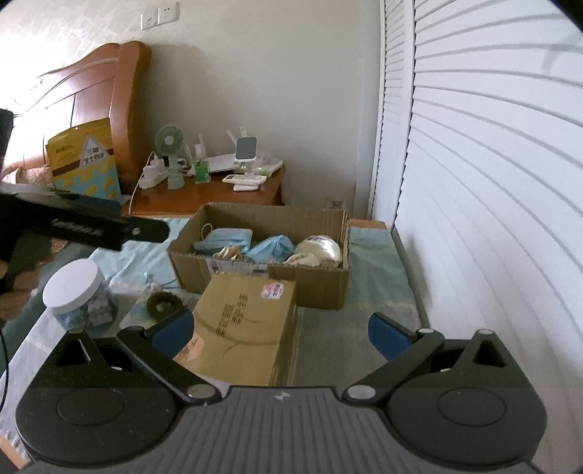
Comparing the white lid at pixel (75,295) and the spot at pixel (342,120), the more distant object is the spot at pixel (342,120).
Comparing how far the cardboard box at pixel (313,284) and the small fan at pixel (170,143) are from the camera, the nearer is the cardboard box.
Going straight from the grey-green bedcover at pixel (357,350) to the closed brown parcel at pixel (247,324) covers 12.2cm.
